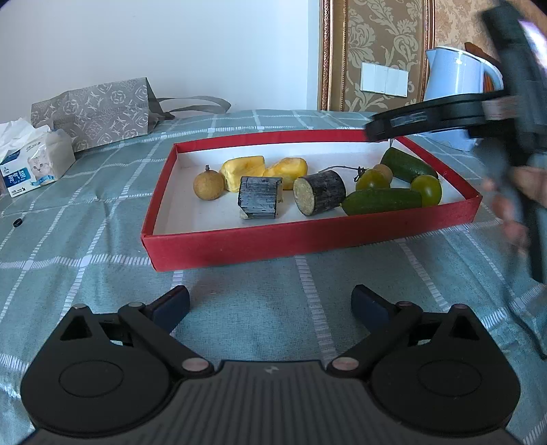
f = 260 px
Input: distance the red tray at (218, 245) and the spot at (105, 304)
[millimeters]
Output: In the real scene, the red tray at (218, 245) and the spot at (105, 304) are separated by 93 millimeters, point to point.
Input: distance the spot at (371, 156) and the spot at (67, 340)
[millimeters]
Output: In the real scene, the spot at (371, 156) and the spot at (67, 340) are separated by 372 millimeters, point to point.
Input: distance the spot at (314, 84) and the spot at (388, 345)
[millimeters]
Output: In the real scene, the spot at (314, 84) and the spot at (388, 345) are separated by 744 millimeters, point to point.
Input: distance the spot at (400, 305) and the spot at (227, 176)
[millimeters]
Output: In the real scene, the spot at (400, 305) and the spot at (227, 176) are separated by 198 millimeters, point to point.
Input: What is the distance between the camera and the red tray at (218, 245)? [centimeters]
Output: The range from the camera to the red tray at (218, 245) is 16 centimeters.
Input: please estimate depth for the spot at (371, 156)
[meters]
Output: From the viewpoint of this photo, the spot at (371, 156) is 0.33 meters away.
